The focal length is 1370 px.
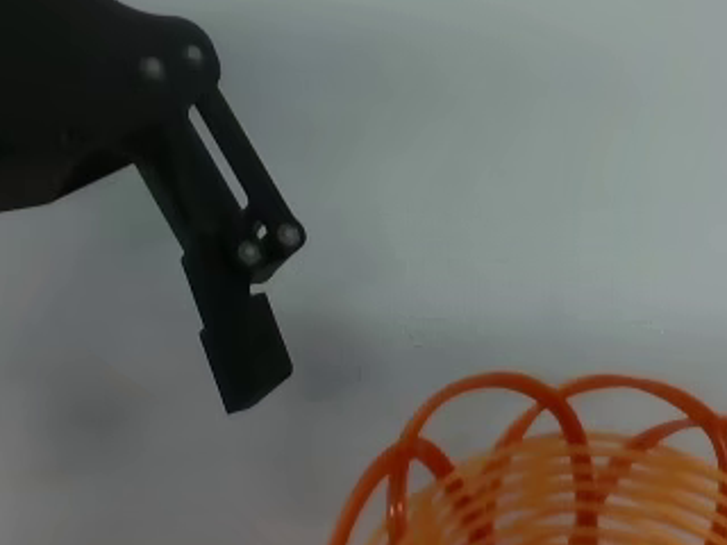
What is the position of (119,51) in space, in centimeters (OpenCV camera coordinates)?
(-4.6, -4.2, 26.0)

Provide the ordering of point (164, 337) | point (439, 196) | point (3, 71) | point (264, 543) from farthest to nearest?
point (439, 196)
point (164, 337)
point (264, 543)
point (3, 71)

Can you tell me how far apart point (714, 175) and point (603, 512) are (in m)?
0.15

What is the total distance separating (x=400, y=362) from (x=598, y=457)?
7.1cm

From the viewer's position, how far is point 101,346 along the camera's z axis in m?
0.34

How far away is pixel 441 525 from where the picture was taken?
0.28 metres

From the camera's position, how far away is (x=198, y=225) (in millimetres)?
271

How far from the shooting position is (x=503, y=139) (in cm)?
41.0

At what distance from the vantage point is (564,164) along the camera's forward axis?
1.322 feet

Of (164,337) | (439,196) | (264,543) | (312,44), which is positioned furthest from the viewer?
(312,44)

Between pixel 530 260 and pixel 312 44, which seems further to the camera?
pixel 312 44

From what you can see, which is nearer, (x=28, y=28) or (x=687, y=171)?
(x=28, y=28)

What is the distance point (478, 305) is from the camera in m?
0.36

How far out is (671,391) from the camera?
0.942 feet

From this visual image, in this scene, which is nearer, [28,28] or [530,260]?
[28,28]

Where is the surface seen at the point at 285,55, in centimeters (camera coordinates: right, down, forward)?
(-2.5, -6.9, 43.2)

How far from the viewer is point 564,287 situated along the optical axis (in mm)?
367

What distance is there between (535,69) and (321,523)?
185mm

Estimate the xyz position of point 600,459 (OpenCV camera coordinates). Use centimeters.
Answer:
(4.9, 3.9, 28.9)

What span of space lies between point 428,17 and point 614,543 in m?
0.22

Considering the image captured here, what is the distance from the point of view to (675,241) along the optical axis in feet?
1.25

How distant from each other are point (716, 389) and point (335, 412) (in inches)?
3.77

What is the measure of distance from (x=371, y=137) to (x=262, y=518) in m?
0.14
